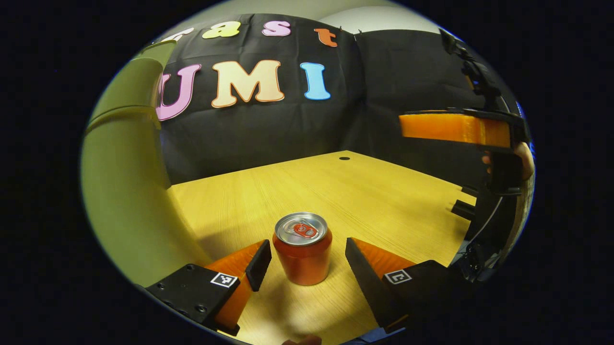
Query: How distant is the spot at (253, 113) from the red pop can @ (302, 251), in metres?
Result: It's about 0.670 metres.
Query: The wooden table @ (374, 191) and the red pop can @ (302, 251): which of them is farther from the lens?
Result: The wooden table is further.
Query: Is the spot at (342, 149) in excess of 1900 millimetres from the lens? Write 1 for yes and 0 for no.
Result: 0
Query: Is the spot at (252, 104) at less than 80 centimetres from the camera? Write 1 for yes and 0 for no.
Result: 1
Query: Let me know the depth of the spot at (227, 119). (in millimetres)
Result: Maybe 558 millimetres.
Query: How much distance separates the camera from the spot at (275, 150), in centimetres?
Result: Maybe 71.0 centimetres.
